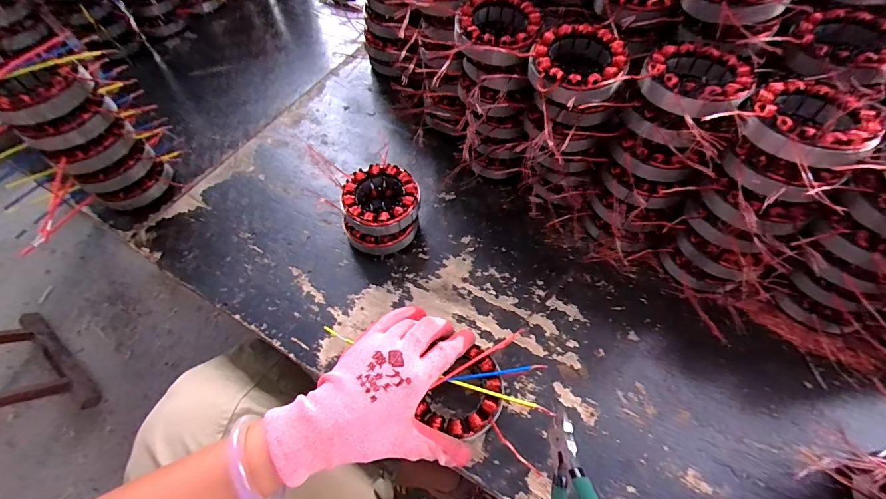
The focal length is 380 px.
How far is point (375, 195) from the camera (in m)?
0.423
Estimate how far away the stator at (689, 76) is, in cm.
33.6
